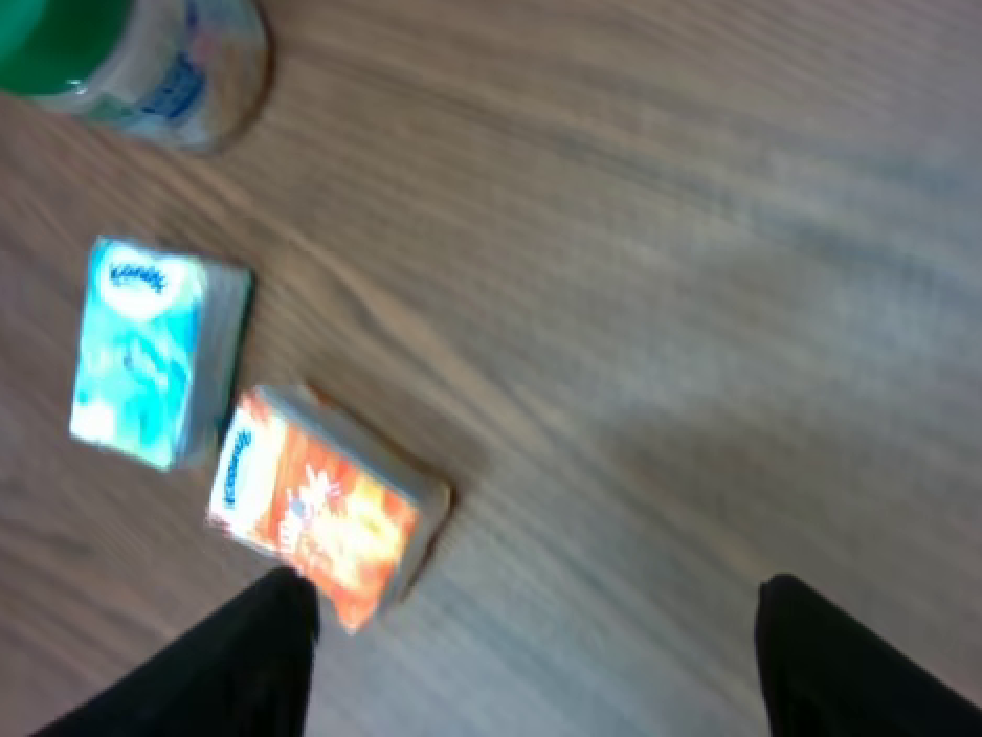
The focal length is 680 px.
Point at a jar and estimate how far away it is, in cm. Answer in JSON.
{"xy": [135, 57], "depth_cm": 20.0}
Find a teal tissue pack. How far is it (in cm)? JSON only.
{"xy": [164, 315], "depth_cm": 23.1}
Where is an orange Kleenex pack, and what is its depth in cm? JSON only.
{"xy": [327, 499], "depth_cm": 21.1}
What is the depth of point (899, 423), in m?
0.194
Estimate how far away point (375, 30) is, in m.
0.239
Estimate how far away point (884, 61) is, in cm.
19.3
